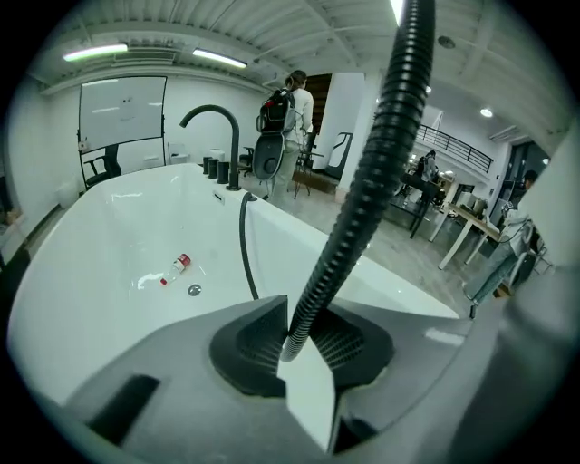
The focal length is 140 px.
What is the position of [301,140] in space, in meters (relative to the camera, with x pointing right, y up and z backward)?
(0.057, 0.887, -1.228)

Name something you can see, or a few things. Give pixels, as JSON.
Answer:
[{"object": "backpack", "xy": [285, 113]}, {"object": "ribbed hose", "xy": [362, 181]}]

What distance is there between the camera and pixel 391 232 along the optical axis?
73.77 inches

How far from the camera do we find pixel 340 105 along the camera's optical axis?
229.2cm

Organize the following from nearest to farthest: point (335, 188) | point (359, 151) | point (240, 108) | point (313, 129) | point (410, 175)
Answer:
point (410, 175) < point (359, 151) < point (335, 188) < point (240, 108) < point (313, 129)

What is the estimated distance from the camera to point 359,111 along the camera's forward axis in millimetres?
1842

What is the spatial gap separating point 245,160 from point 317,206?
2116 mm

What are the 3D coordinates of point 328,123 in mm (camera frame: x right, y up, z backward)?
(729, 2356, -2556)

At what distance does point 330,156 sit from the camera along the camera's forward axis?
3.027 m

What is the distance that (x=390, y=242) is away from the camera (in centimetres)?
160.5

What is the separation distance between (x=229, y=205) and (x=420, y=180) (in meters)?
2.330

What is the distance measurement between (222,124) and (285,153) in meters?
3.667

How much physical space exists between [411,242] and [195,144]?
5327 millimetres

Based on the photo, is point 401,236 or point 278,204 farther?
point 401,236

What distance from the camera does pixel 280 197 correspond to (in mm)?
1484

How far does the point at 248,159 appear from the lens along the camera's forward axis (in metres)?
2.896

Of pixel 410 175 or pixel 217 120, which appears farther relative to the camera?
pixel 217 120

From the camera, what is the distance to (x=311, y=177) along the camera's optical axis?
298.1cm
